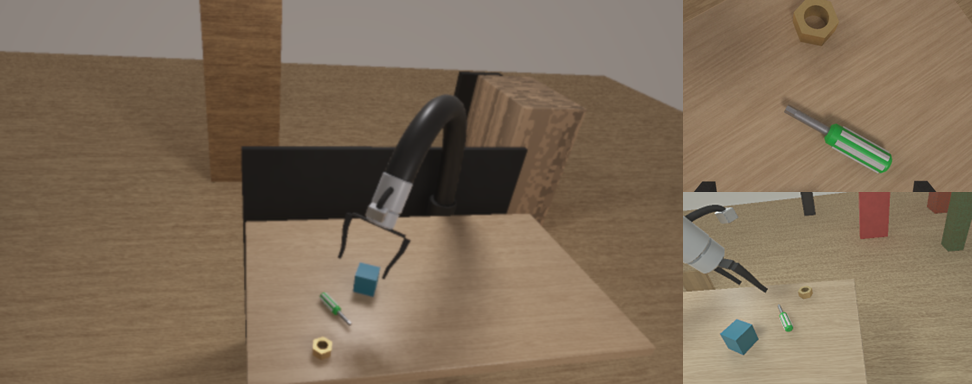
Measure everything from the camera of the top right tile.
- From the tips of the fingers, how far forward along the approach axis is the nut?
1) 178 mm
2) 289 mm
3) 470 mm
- 1)
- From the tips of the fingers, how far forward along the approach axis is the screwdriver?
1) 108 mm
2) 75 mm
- 1)
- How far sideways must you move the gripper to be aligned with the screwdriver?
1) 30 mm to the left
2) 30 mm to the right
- 2)
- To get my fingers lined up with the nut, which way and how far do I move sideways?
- 4 mm to the right
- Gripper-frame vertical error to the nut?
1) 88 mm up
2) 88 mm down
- 1)
